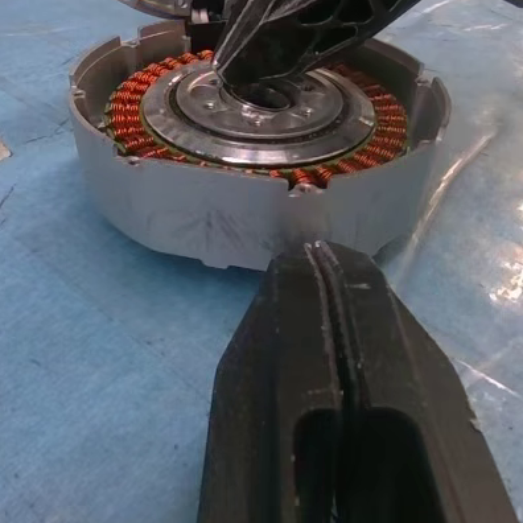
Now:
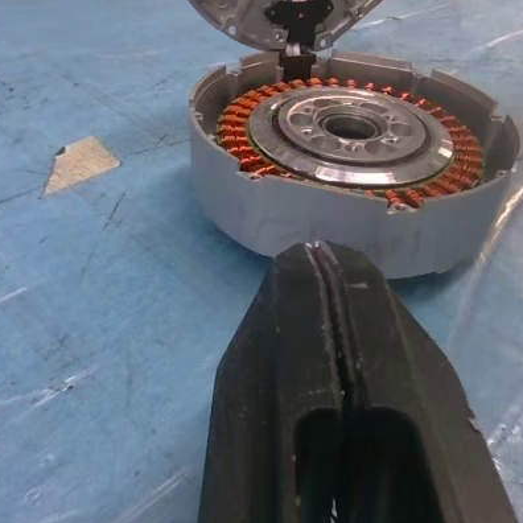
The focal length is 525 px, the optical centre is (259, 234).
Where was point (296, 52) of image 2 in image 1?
[203, 19]
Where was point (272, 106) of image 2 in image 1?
[172, 80]
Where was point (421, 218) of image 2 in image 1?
[333, 199]
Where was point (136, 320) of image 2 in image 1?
[10, 337]
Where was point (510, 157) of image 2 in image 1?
[435, 125]
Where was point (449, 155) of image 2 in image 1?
[370, 126]
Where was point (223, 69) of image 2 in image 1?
[117, 40]
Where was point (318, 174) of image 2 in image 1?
[220, 155]
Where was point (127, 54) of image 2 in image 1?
[32, 32]
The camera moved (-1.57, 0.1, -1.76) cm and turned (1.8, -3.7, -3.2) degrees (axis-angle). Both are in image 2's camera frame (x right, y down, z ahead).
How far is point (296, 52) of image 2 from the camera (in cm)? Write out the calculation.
Same point in image 1: (203, 19)
Lens distortion: small
Without the rotation = (203, 19) rotated by (-1.8, 3.7, 3.2) degrees = (249, 37)
Shift in x = 249 - 296 = -47 px
Pixels from centre = 249 - 259 = -10 px
Depth = (focal length * move right - pixels from centre * move ahead) / shift = (525 * (-1.57) - (-10) * (-1.76)) / (-47) = (-824.25 - 17.6) / (-47) = -841.85 / (-47) = 17.9 cm
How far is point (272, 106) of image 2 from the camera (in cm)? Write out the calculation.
Same point in image 1: (172, 80)
Lens distortion: small
Without the rotation = (172, 80) rotated by (-1.8, 3.7, 3.2) degrees = (215, 95)
Shift in x = 215 - 272 = -57 px
Pixels from centre = 215 - 259 = -44 px
Depth = (focal length * move right - pixels from centre * move ahead) / shift = (525 * (-1.57) - (-44) * (-1.76)) / (-57) = (-824.25 - 77.44) / (-57) = -901.69 / (-57) = 15.8 cm
